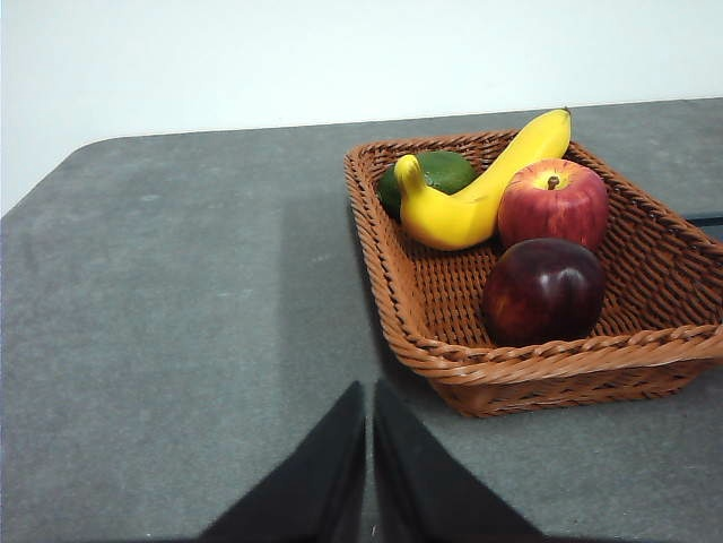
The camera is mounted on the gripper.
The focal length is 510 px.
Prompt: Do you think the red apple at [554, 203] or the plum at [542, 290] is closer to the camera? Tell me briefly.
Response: The plum is the nearer one.

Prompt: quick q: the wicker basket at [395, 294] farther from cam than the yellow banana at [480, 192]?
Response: No.

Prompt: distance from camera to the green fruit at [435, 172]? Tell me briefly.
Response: 39.7 cm, roughly.

